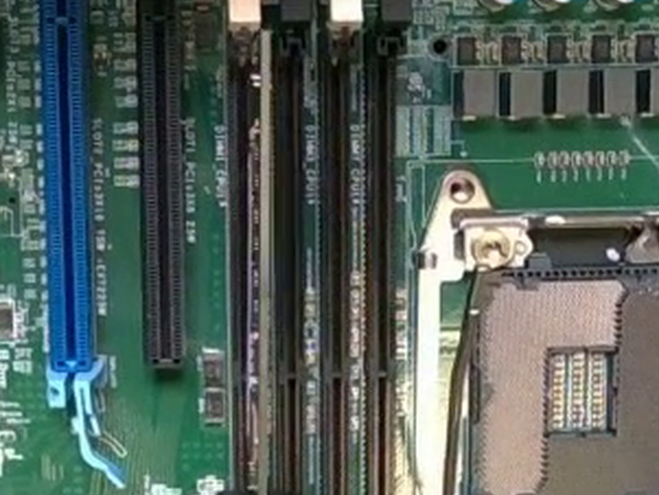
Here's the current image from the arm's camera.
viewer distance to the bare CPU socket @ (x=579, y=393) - 8.4 inches
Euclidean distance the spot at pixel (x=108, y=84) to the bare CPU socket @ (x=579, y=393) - 5.1 inches
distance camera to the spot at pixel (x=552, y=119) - 8.0 inches
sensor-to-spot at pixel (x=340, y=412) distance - 8.0 inches
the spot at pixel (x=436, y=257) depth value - 8.0 inches
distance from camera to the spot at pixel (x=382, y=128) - 7.8 inches
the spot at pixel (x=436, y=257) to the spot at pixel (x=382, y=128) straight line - 1.3 inches
